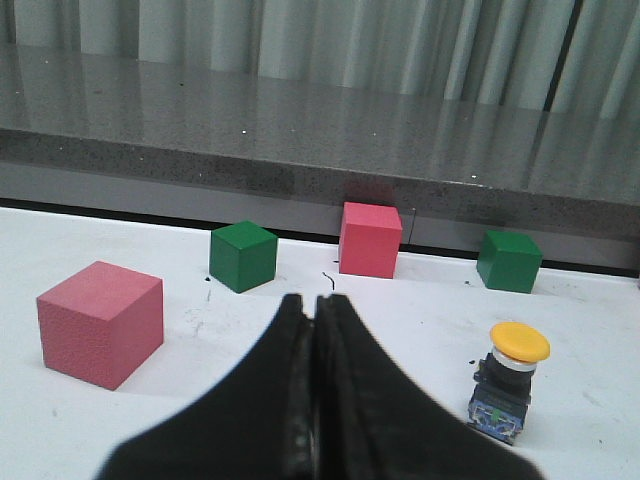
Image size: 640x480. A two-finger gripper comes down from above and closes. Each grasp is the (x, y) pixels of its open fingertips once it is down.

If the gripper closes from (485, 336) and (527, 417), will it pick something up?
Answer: Yes

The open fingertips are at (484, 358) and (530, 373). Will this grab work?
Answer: No

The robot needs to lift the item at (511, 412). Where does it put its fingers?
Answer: [[464, 356], [555, 395]]

